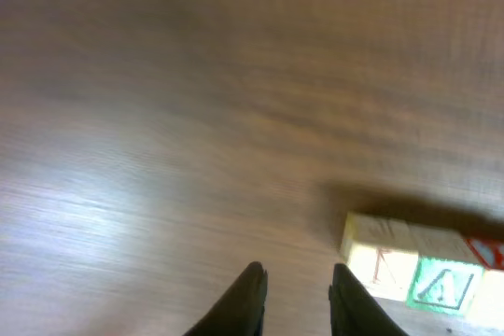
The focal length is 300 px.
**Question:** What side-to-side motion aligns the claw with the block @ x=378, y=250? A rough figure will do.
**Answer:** I'd say 4cm to the right.

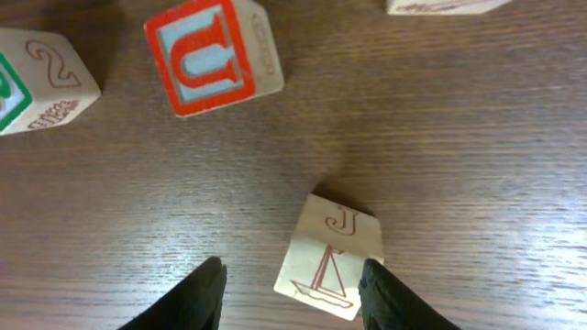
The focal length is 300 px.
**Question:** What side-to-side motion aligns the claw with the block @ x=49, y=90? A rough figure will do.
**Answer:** I'd say 9cm to the left.

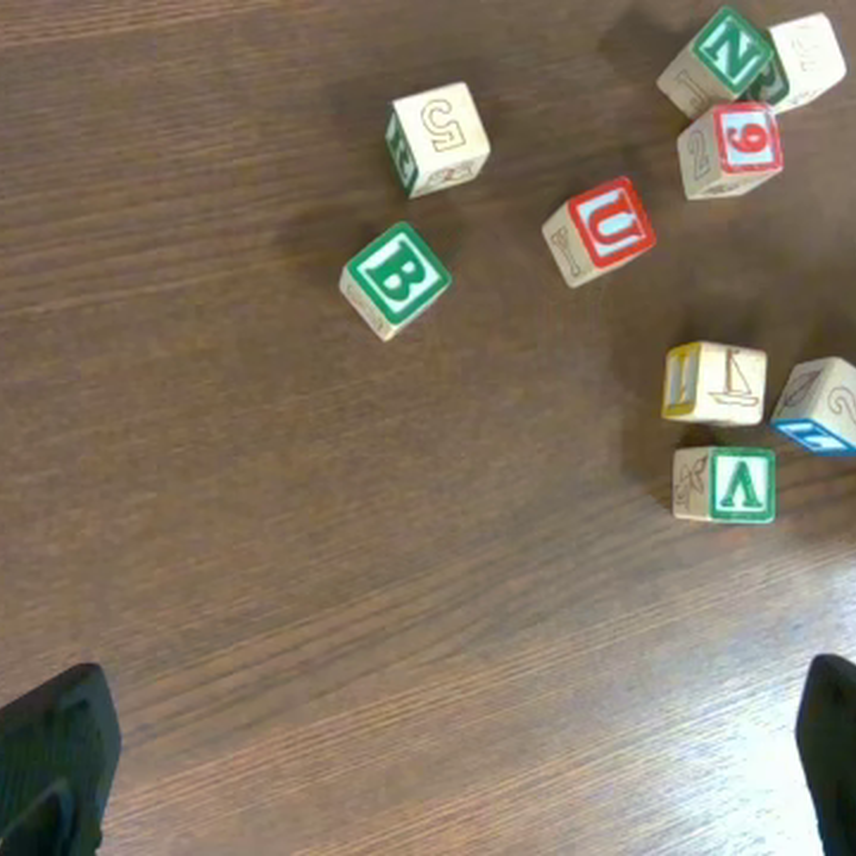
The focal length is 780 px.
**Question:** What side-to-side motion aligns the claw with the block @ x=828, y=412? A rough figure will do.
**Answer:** I'd say 15cm to the right.

